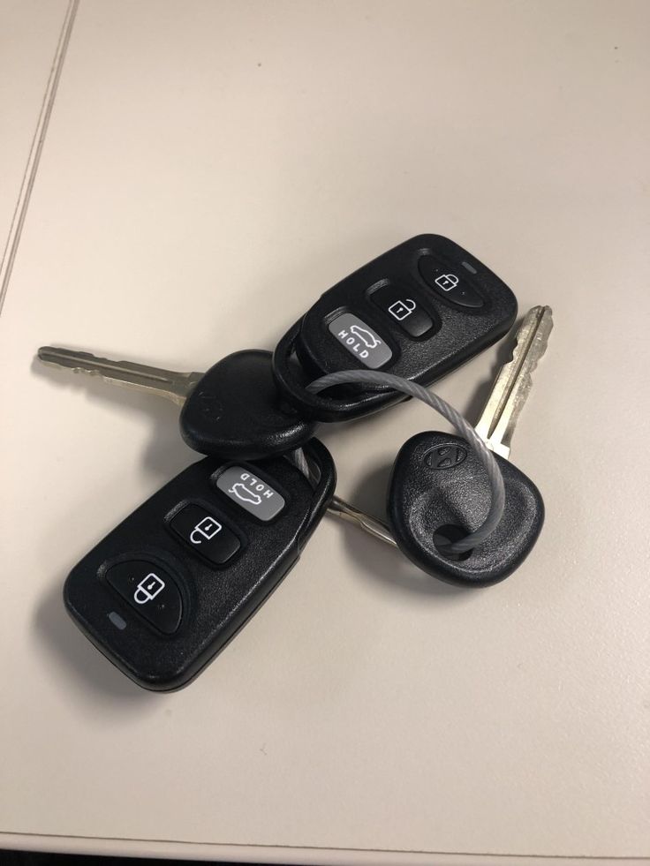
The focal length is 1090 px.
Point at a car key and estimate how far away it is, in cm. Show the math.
Location: (464, 486)
Edges: (424, 568), (548, 309)
Apparent span = sqrt((548 - 424)^2 + (568 - 309)^2) = 287 px
Real span: about 6.7 cm
Depth = focal length * real span / apparent span = 1090 * 6.7 / 287 = 25.4 cm
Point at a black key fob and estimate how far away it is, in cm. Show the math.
Location: (196, 563)
Edges: (98, 648), (326, 452)
Apparent span = sqrt((326 - 98)^2 + (648 - 452)^2) = 301 px
Real span: about 6.7 cm
Depth = focal length * real span / apparent span = 1090 * 6.7 / 301 = 24.3 cm
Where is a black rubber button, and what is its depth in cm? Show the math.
Location: (148, 592)
Edges: (117, 563), (179, 622)
Apparent span = sqrt((179 - 117)^2 + (622 - 563)^2) = 86 px
Real span: about 1.9 cm
Depth = focal length * real span / apparent span = 1090 * 1.9 / 86 = 24.1 cm
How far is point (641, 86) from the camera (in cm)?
31.7
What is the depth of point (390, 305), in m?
0.26
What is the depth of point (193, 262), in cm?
29.5
